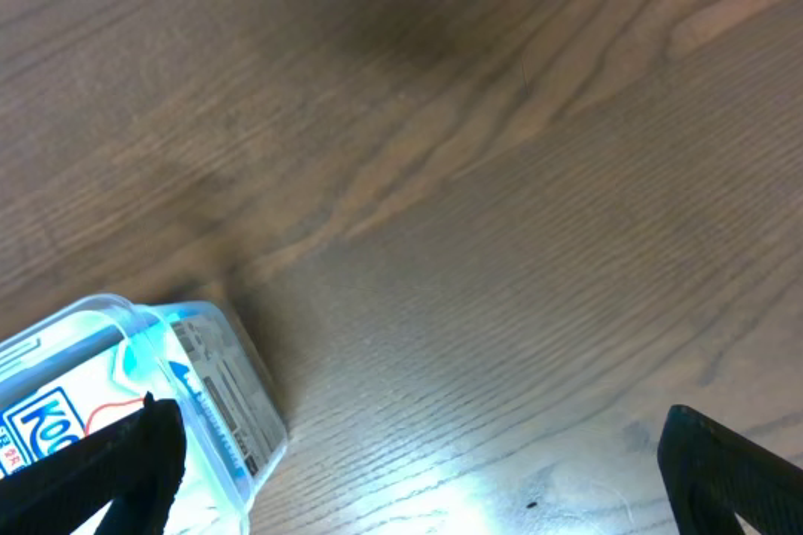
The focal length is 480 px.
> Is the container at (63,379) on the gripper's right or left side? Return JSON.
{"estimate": "left"}
